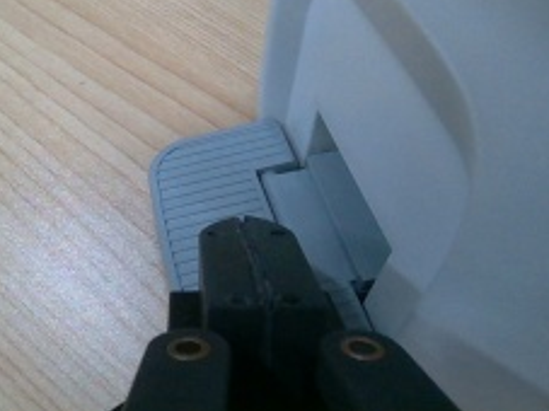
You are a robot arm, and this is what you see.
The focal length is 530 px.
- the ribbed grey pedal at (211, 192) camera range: 11.5 cm
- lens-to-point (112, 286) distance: 12.3 cm
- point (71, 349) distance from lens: 11.1 cm
